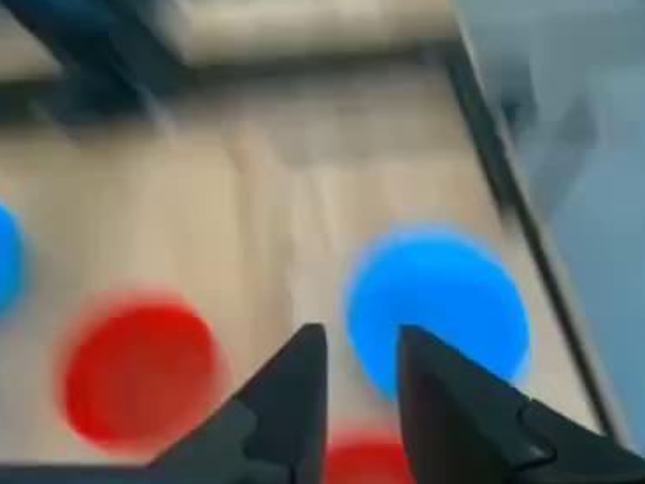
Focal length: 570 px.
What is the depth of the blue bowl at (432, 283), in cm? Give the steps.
Physical size: about 14.8 cm
Edges: (347, 320), (519, 298)
Size in the image = sqrt((519 - 347)^2 + (320 - 298)^2) = 173 px
Distance = focal length * physical size / size in the image = 570 * 14.8 / 173 = 48.8 cm
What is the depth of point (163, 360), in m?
0.510
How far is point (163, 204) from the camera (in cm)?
62.9
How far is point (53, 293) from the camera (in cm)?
56.5
